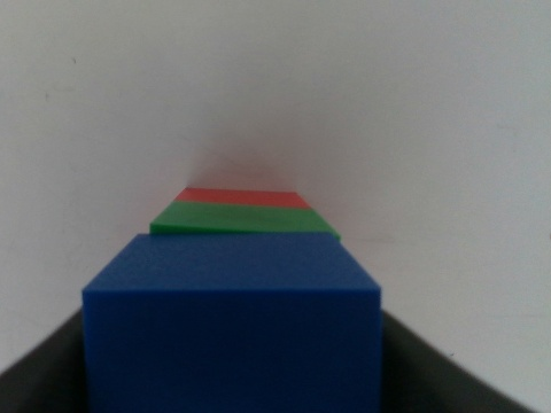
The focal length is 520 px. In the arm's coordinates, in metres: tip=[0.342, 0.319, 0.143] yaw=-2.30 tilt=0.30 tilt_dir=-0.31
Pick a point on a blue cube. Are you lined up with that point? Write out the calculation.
Blue cube: at (229, 333)
Where the gripper would land: (230, 343)
Gap right in the picture ≈ 0.000 m
Gap up in the picture ≈ 0.008 m
Picture right, in the arm's axes = (cos(yaw), sin(yaw)) = (cos(-2.30), sin(-2.30)) = (-0.666, -0.746)
Picture up, in the arm's axes = (-sin(yaw), cos(yaw)) = (0.746, -0.666)
Move = gap right × picture right + gap up × picture up = 0.000 × (-0.666, -0.746) + 0.008 × (0.746, -0.666) = (0.006, -0.005) m
Target = tip + move = (0.342, 0.319) + (0.006, -0.005) = (0.348, 0.314) m
Distance to move = √(0.006² + (-0.005)²) = 0.008 m
Lined up (within 0.02 m)? 0.008 < 0.02, so yes
